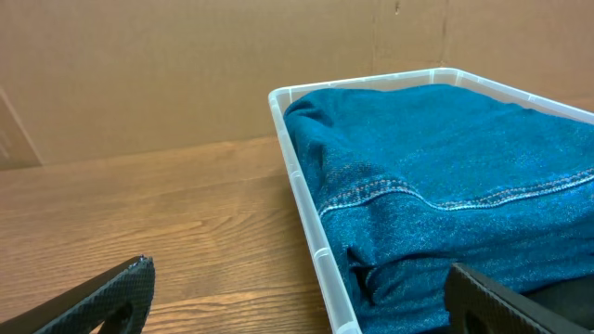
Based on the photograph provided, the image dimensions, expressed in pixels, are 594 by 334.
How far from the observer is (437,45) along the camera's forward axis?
59.3cm

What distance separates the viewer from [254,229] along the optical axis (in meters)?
0.374

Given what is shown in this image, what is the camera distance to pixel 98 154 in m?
0.594

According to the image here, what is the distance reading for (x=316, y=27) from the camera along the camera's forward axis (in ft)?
1.788

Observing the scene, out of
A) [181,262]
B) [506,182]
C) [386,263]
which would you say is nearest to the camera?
[386,263]

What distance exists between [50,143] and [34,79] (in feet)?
0.396

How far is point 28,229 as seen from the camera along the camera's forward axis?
410mm

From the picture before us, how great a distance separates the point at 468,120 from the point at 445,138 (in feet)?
0.144

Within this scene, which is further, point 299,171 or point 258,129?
point 258,129

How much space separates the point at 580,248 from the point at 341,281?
0.493 feet

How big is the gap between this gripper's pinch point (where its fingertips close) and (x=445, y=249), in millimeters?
96

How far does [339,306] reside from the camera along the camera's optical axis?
0.123 meters

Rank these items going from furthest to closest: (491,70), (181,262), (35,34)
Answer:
1. (491,70)
2. (35,34)
3. (181,262)

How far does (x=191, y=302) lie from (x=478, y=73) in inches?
26.70

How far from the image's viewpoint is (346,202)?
0.591 ft

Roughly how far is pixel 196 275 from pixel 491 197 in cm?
28.0

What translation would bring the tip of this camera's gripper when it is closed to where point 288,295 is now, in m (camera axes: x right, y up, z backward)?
(-0.009, -0.088, -0.191)

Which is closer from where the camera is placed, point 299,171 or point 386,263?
point 386,263

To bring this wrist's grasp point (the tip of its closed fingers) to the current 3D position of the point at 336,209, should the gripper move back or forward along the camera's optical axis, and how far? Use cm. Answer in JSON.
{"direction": "forward", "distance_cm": 8.2}

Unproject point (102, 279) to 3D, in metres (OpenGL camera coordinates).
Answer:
(-0.049, -0.028, -0.074)

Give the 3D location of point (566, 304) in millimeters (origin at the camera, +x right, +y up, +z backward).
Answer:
(145, -74, -161)

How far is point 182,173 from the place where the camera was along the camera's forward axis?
20.35 inches

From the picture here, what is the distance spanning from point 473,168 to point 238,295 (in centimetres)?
23.6

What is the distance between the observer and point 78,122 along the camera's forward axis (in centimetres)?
56.2

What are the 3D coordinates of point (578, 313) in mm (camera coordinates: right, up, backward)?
(146, -76, -156)

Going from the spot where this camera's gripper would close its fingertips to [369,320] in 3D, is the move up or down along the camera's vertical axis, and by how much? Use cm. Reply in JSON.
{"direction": "down", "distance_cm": 5.6}

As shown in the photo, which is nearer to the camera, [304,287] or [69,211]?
[304,287]
